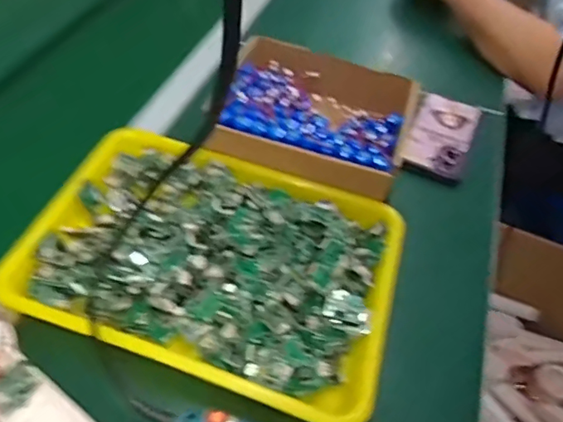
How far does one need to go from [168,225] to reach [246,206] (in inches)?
3.34

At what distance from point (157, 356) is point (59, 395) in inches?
3.09

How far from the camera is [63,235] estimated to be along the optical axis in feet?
1.615

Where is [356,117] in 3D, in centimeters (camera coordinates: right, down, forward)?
(7.8, -10.0, 57.7)

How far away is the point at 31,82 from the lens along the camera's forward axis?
0.936 meters

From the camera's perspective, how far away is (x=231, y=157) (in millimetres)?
575

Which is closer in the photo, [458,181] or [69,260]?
[69,260]

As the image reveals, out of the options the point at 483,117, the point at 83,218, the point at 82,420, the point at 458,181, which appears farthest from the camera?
the point at 483,117

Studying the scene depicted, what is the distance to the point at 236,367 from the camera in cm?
42.8

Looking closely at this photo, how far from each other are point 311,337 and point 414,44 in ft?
2.174

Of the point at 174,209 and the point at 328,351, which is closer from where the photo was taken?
the point at 328,351

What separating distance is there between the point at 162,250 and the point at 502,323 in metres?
0.856

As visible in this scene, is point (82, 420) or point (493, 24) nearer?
point (82, 420)

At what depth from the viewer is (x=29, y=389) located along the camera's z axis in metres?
0.385

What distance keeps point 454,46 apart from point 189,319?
2.157 ft

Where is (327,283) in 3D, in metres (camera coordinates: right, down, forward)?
(0.040, 0.064, 0.480)

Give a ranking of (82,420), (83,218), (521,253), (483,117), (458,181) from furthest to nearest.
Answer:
(521,253)
(483,117)
(458,181)
(83,218)
(82,420)

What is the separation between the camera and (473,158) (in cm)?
65.6

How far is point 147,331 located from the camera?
0.446 metres

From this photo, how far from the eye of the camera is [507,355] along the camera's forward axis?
1.022m

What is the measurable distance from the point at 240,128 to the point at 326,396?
0.279 meters

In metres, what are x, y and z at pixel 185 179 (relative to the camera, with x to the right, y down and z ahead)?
(-0.103, -0.034, 0.558)

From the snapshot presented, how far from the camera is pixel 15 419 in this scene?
372 millimetres
